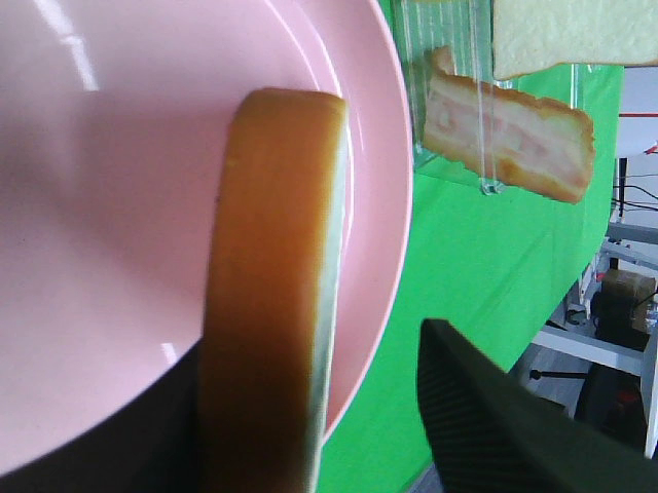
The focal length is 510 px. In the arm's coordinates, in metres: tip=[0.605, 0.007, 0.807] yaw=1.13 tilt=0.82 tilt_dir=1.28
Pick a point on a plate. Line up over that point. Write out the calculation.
Plate: at (121, 91)
Spot straight below the gripper: (164, 279)
Error right in the image ~ -0.009 m
Error up in the image ~ 0.060 m
Image right, in the arm's axes = (cos(yaw), sin(yaw)) = (cos(1.13), sin(1.13)) = (0.427, 0.904)
Image up, in the arm's axes = (-sin(yaw), cos(yaw)) = (-0.904, 0.427)
Move = error right * image right + error up * image up = -0.009 * (0.427, 0.904) + 0.060 * (-0.904, 0.427) = (-0.058, 0.017) m
New position = tip + move = (0.605, 0.007) + (-0.058, 0.017) = (0.547, 0.024) m
Length of the move = sqrt((-0.058)**2 + 0.017**2) = 0.060 m
Lined up before the move (within 0.02 m)? 0.060 >= 0.02, so no
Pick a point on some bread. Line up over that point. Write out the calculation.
Bread: at (272, 269)
Spot straight below the gripper: (164, 279)
Error right in the image ~ -0.036 m (measured parallel to the ground, though from here the point appears right of the landing spot)
Error up in the image ~ 0.037 m
Image right, in the arm's axes = (cos(yaw), sin(yaw)) = (cos(1.13), sin(1.13)) = (0.427, 0.904)
Image up, in the arm's axes = (-sin(yaw), cos(yaw)) = (-0.904, 0.427)
Move = error right * image right + error up * image up = -0.036 * (0.427, 0.904) + 0.037 * (-0.904, 0.427) = (-0.049, -0.017) m
New position = tip + move = (0.605, 0.007) + (-0.049, -0.017) = (0.556, -0.010) m
Length of the move = sqrt((-0.049)**2 + (-0.017)**2) = 0.052 m
Lined up before the move (within 0.02 m)? 0.052 >= 0.02, so no
